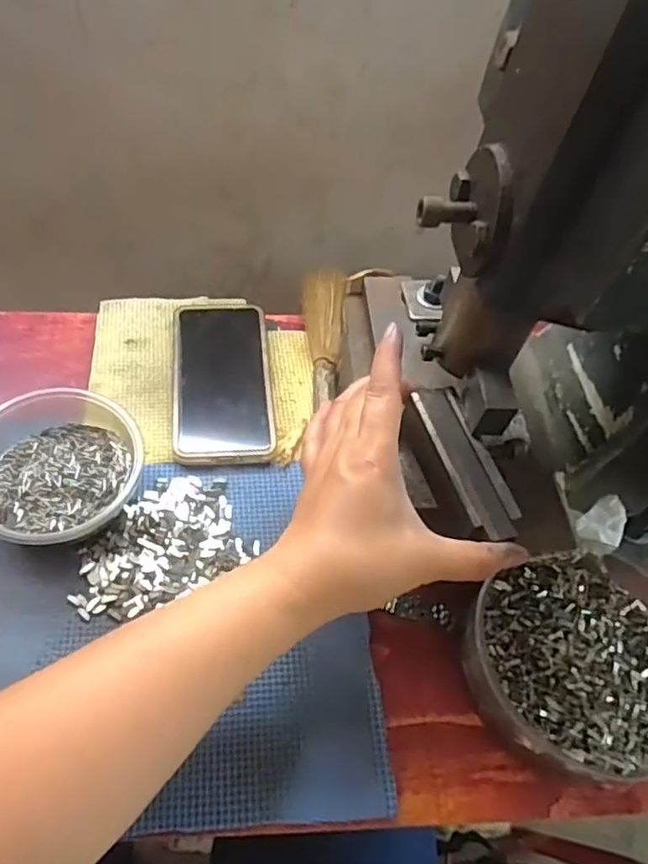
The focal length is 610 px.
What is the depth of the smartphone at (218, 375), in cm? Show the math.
Edge pixels: (224, 306), (224, 463)
Real size parallel to the image plane: about 12.3 cm
Size in pixels = 463 - 306 = 157 px
Distance from the camera = focal length * real size / size in pixels = 610 * 12.3 / 157 = 47.8 cm
